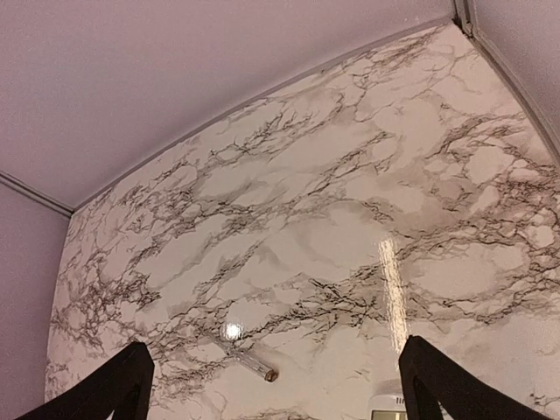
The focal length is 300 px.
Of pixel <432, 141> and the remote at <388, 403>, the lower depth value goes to the remote at <388, 403>.
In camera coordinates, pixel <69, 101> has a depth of 20.4 in.
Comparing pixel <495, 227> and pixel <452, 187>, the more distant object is pixel <452, 187>.
